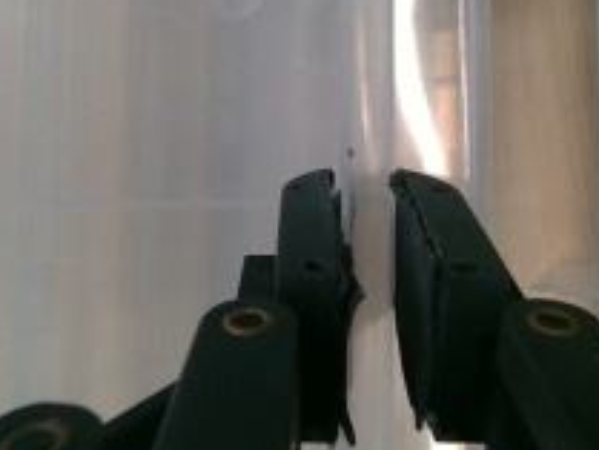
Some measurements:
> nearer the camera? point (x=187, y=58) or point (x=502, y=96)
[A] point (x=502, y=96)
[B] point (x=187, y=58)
B
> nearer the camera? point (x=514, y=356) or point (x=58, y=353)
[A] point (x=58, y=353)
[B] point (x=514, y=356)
B
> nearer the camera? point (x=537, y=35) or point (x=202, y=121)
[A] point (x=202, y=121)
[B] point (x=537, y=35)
A
